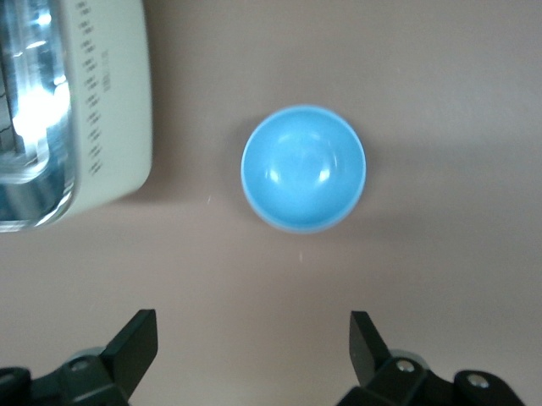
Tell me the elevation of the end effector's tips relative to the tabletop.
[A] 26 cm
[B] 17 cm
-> A
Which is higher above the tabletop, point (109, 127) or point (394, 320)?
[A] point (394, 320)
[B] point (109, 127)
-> B
